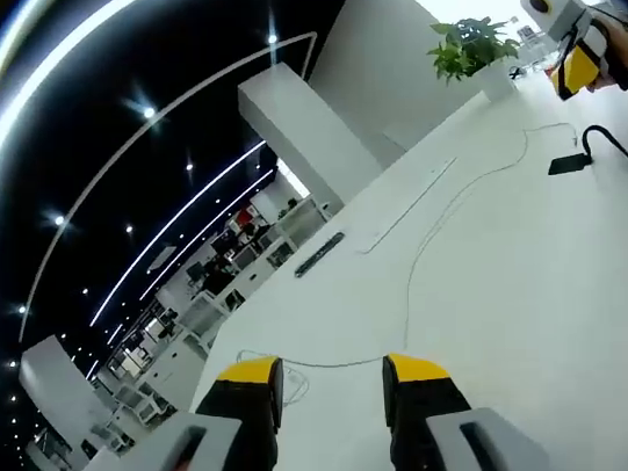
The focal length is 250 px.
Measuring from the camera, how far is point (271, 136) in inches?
109.86

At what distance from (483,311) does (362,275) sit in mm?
199

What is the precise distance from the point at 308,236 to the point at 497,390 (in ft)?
6.749

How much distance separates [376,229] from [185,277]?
16.201 ft

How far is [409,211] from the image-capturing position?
0.385m

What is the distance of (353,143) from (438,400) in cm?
287.4

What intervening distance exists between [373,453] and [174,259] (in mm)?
5281

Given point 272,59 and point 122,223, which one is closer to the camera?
point 272,59

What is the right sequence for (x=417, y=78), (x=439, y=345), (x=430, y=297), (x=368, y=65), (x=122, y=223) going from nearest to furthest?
(x=439, y=345), (x=430, y=297), (x=417, y=78), (x=368, y=65), (x=122, y=223)

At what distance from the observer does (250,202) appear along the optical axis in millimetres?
4848

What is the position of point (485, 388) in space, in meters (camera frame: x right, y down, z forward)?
(0.084, 0.075, 0.081)

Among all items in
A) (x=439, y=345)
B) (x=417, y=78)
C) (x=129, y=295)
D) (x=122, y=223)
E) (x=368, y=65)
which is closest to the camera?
(x=439, y=345)

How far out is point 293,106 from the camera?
8.388ft

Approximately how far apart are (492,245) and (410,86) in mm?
2788

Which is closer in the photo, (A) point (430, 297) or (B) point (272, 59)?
(A) point (430, 297)

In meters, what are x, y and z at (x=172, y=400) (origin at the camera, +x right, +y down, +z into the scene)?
(-1.588, 1.771, 1.893)

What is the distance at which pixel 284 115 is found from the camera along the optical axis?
8.310ft

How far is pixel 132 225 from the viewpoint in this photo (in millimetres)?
3641

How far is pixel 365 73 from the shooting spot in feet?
8.330

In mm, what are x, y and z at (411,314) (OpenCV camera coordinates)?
(79, 64, 181)

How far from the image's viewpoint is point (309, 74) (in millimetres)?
3281

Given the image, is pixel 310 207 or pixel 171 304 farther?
pixel 171 304

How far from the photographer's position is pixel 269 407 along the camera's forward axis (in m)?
0.069
